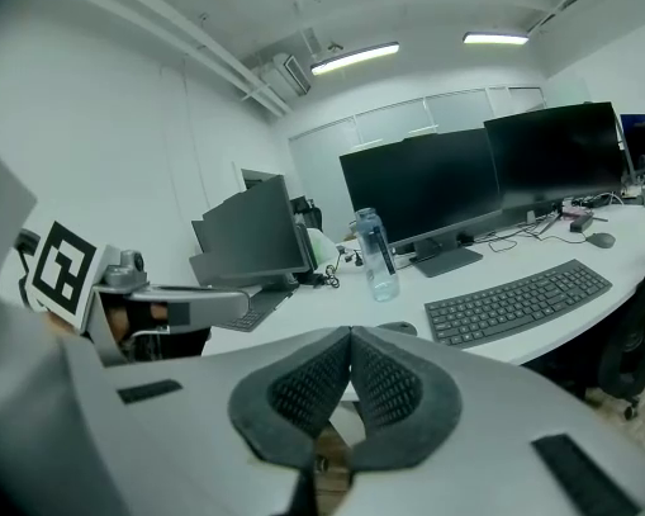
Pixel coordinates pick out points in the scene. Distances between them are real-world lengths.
What is the direct line distance between point (493, 143) and point (219, 102)? Answer: 274 cm
What is the direct line distance between point (485, 93) and point (241, 217)? Answer: 393 cm
What is the direct line distance between point (223, 169) and point (240, 113)? Answer: 108 cm
How far does the camera sit from point (219, 102)? Answer: 178 cm
Please report the distance between the lens and point (241, 217). Answer: 71 cm
Could you estimate how far point (363, 195) is from the camera? Answer: 54 cm
Find the distance between point (223, 169) and the camera. Answer: 183 cm
Which one is less deep in the scene, point (493, 143) or point (485, 93)? Answer: point (493, 143)
